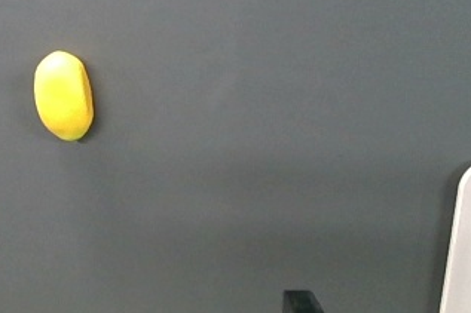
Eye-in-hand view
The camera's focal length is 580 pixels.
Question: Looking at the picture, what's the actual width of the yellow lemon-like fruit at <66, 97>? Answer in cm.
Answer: 5.6 centimeters.

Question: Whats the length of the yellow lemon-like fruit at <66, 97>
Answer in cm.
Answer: 8.5 centimeters.

